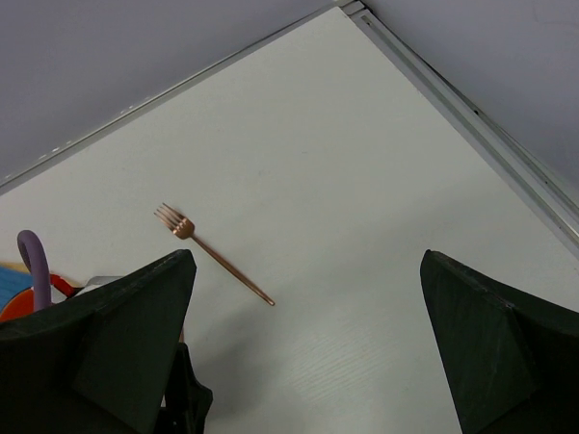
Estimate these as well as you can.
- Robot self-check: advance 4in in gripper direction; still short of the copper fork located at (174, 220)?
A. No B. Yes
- B
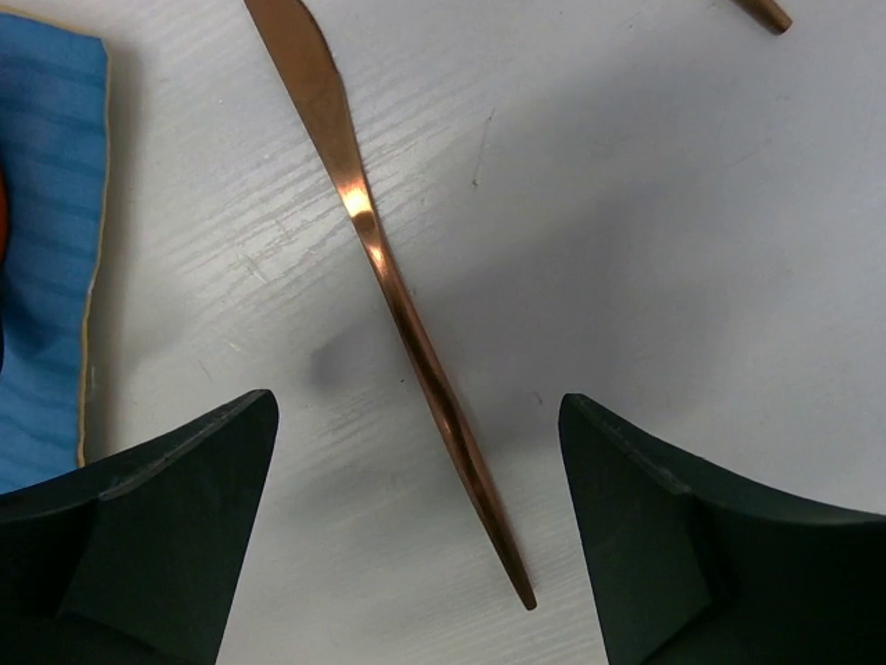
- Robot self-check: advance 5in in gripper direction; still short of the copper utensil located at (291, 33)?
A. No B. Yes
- A
